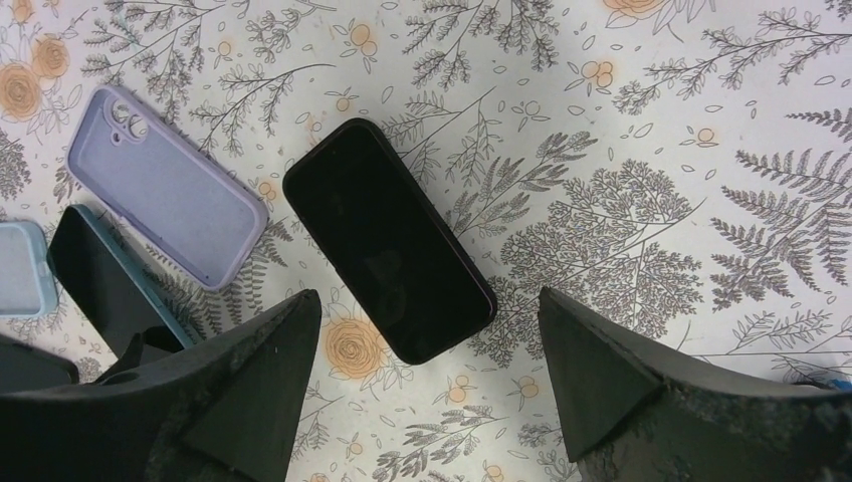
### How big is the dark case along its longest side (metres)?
0.151 m

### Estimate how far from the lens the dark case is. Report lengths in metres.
0.270 m

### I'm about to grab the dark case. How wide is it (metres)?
0.076 m

